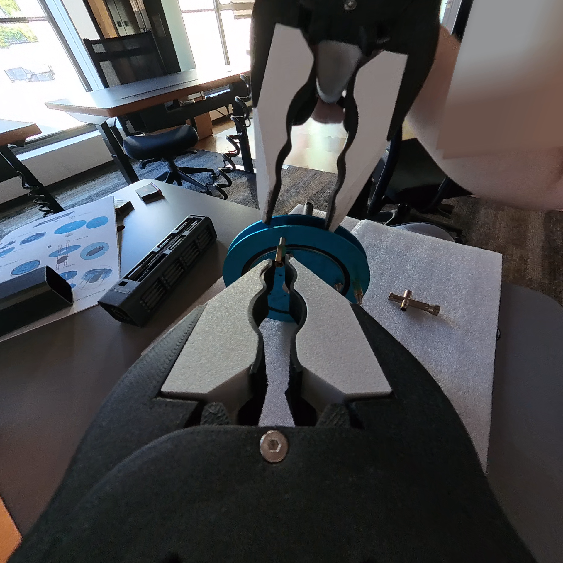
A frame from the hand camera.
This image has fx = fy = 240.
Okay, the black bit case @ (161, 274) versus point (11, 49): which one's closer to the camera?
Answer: the black bit case @ (161, 274)
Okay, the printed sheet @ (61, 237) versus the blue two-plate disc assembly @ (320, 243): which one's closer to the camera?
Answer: the blue two-plate disc assembly
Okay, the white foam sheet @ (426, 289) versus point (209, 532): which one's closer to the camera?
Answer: point (209, 532)
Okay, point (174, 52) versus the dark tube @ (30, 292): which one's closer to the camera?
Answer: the dark tube @ (30, 292)
